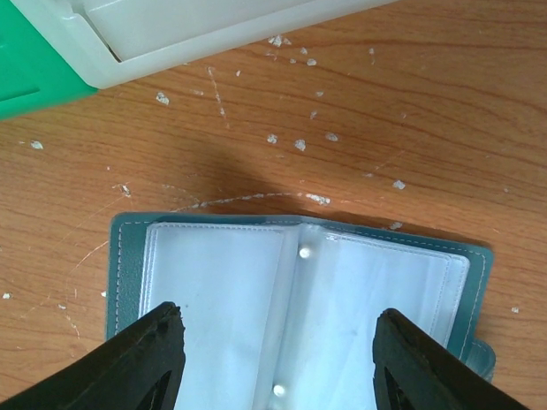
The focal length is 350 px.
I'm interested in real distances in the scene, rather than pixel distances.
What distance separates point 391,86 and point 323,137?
0.034 meters

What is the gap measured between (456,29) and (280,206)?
0.326ft

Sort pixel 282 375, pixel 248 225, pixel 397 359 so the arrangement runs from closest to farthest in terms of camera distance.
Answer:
pixel 397 359 < pixel 248 225 < pixel 282 375

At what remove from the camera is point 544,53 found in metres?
0.129

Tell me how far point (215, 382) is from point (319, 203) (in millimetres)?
91

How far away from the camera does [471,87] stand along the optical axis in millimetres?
135

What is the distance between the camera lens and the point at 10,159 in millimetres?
168

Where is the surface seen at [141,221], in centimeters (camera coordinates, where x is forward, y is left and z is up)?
(11.7, 4.4, -0.6)

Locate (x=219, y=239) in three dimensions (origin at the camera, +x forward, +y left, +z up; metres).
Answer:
(0.131, 0.020, -0.013)

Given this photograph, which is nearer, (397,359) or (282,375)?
(397,359)

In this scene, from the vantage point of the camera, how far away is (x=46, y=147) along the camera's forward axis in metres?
0.165

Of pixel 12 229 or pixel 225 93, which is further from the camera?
pixel 12 229

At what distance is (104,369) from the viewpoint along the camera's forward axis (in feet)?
0.190

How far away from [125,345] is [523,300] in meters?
0.160

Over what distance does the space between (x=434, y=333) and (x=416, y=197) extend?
0.058 m

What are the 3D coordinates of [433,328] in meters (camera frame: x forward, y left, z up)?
(0.145, -0.068, -0.052)

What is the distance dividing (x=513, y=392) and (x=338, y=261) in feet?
0.343

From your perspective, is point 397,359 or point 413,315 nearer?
point 397,359

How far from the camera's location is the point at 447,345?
0.485 feet

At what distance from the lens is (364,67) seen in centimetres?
13.9

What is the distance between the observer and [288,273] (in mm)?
149

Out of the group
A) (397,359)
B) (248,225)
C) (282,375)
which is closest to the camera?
(397,359)

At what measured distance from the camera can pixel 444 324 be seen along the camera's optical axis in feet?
0.476
